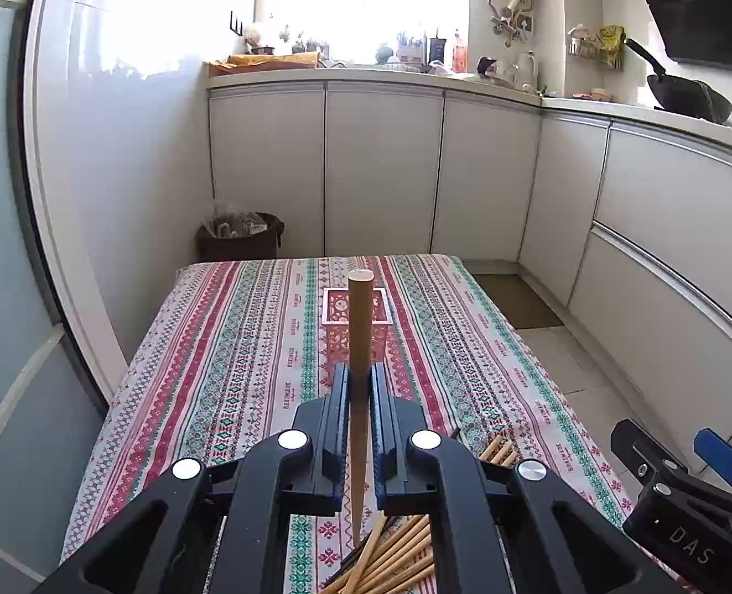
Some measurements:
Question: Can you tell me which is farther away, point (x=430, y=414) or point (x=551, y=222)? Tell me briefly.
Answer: Point (x=551, y=222) is the more distant one.

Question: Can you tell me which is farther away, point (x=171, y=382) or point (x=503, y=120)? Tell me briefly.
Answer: Point (x=503, y=120), it's more distant.

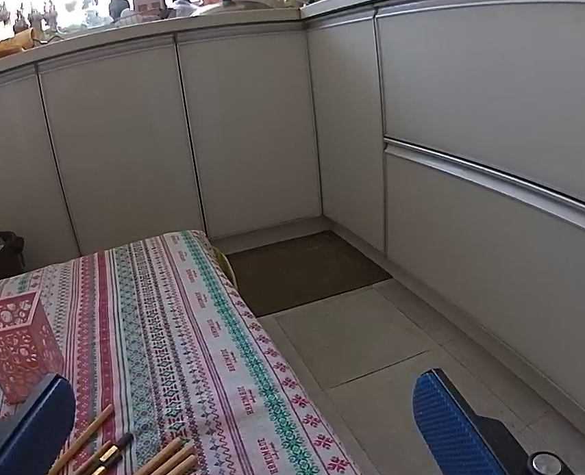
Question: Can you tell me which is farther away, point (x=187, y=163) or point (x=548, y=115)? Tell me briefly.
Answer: Point (x=187, y=163) is the more distant one.

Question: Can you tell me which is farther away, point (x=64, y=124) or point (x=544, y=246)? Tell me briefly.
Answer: Point (x=64, y=124), it's more distant.

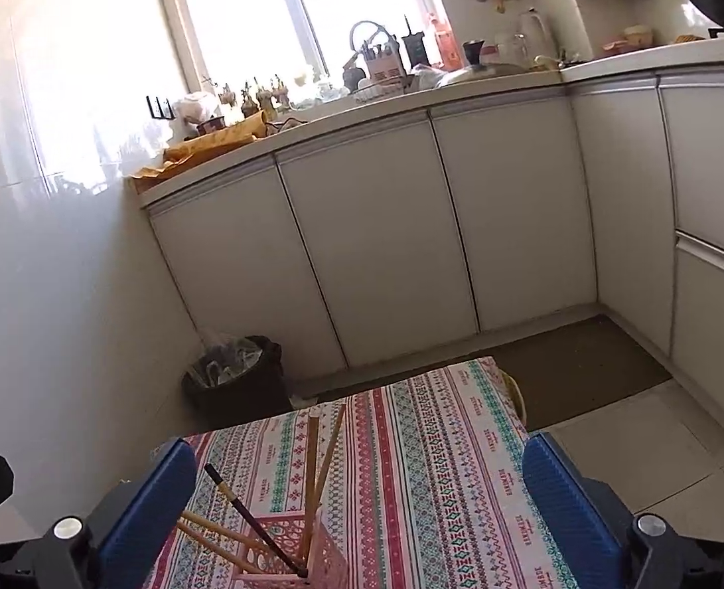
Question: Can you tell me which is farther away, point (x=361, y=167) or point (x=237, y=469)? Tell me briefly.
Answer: Point (x=361, y=167) is the more distant one.

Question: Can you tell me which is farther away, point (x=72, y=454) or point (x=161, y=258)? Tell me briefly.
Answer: Point (x=161, y=258), it's more distant.

